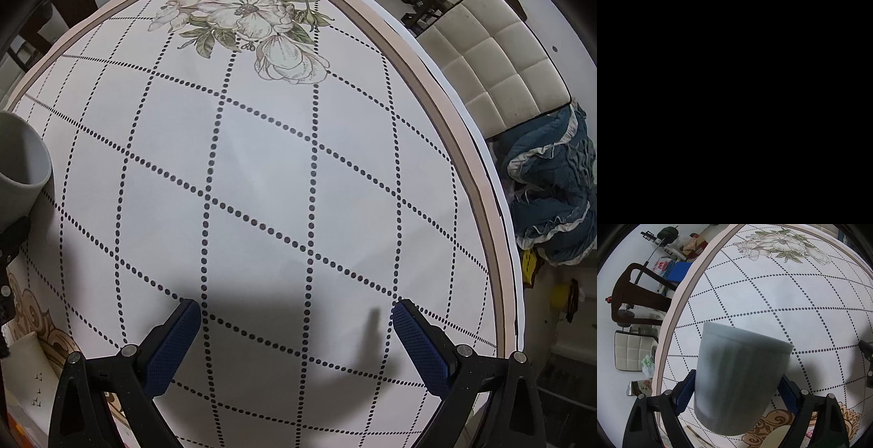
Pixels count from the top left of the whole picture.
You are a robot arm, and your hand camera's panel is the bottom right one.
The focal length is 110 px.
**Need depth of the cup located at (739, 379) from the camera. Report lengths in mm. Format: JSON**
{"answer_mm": 69}

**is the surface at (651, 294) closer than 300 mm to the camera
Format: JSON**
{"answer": false}

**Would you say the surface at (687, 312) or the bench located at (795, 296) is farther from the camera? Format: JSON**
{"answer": "surface at (687, 312)"}

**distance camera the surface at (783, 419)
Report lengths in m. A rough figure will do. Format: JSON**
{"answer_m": 0.11}

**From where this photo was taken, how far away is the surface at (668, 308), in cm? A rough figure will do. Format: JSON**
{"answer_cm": 68}

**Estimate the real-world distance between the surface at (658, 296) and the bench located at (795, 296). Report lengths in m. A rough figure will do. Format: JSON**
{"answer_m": 0.83}

